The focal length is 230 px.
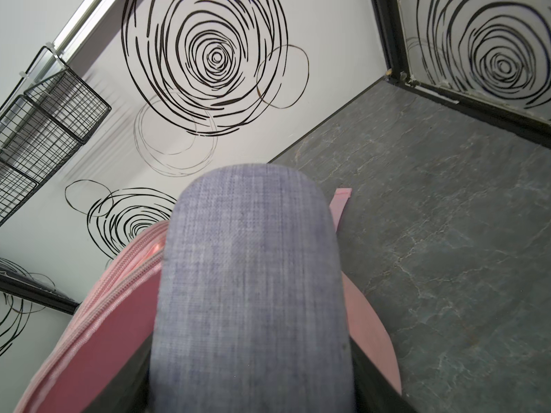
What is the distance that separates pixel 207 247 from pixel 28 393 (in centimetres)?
17.7

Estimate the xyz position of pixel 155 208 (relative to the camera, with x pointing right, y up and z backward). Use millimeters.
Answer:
(-353, -5, -635)

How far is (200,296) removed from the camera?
0.216ft

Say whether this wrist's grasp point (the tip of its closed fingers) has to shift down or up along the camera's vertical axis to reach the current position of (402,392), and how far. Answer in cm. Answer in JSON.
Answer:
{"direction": "down", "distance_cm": 11.4}

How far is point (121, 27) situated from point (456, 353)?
0.644m

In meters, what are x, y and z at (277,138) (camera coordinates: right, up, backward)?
(0.000, 0.162, -0.589)

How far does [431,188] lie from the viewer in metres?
0.335

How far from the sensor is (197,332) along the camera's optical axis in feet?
0.205

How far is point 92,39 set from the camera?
388 mm

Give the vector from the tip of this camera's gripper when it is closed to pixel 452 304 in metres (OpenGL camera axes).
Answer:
(0.187, -0.041, -0.161)

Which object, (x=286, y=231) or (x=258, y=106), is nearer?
(x=286, y=231)

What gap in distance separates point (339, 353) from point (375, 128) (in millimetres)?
457

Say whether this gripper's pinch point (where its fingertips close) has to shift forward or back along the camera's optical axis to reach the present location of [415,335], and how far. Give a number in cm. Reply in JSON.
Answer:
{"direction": "forward", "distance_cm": 16.1}

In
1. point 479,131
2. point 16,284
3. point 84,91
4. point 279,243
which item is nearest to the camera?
point 279,243

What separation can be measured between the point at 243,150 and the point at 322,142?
19.8 centimetres

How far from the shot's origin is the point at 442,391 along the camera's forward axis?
0.224 metres

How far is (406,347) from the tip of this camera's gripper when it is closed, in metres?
0.229

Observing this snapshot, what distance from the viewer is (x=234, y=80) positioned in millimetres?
493

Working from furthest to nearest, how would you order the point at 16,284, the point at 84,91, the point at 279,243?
the point at 16,284, the point at 84,91, the point at 279,243

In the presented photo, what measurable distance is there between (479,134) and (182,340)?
0.426 metres

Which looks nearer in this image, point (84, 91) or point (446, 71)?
point (84, 91)

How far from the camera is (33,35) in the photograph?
356 millimetres

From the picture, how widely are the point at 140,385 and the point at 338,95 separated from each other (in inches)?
23.89

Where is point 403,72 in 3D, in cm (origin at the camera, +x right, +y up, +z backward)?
(27.4, 27.5, -54.1)

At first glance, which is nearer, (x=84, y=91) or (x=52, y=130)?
(x=84, y=91)

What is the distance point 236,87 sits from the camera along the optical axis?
1.652 feet

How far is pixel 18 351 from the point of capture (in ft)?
1.947
